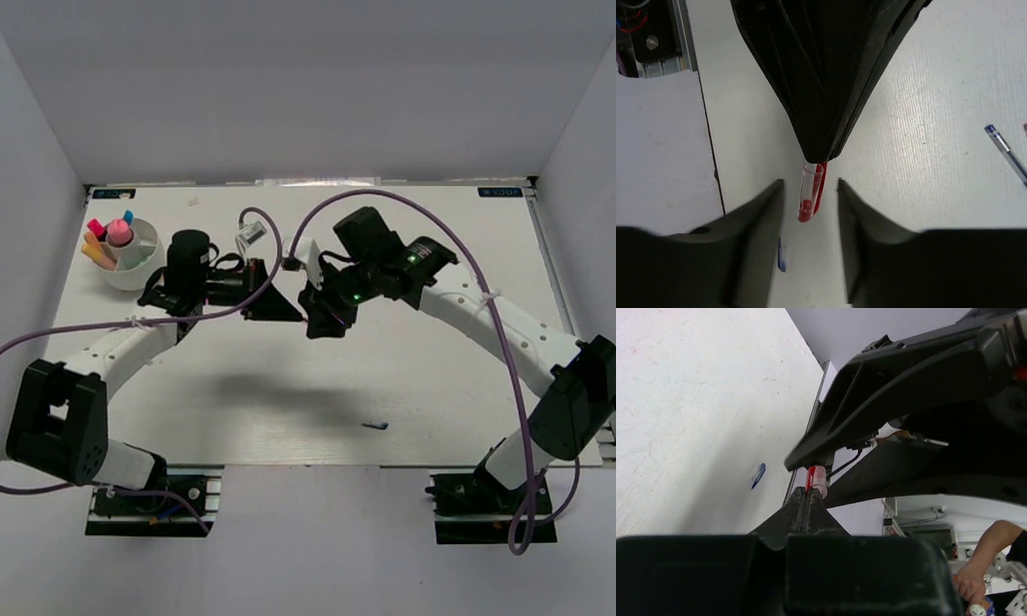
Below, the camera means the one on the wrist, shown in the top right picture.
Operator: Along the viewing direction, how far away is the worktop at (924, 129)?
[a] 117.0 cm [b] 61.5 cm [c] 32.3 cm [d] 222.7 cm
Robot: c
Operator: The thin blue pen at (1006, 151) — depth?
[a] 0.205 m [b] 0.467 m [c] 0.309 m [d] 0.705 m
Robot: c
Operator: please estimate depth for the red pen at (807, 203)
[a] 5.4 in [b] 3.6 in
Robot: a
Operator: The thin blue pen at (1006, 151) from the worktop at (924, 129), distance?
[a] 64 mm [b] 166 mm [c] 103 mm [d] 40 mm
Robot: c
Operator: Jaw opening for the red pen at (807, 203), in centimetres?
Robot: 1.1 cm.
